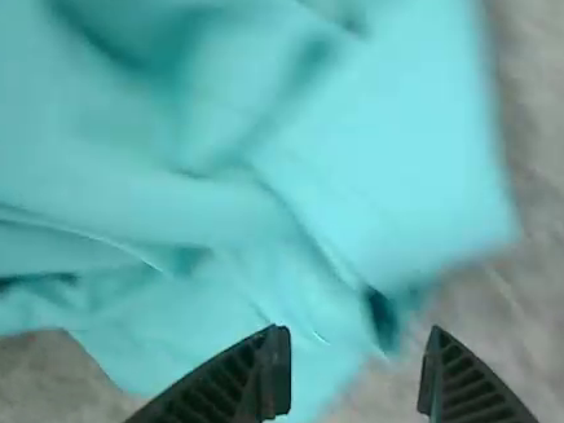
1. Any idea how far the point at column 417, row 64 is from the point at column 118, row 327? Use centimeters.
14.1 centimeters
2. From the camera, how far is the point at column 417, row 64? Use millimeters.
The camera is 192 millimeters from the point at column 417, row 64.
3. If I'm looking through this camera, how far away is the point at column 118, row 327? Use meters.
About 0.219 meters.
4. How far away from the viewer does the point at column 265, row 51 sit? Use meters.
Its depth is about 0.190 meters.
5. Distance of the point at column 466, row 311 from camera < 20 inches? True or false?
true
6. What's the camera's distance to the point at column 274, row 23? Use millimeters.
Roughly 189 millimeters from the viewpoint.
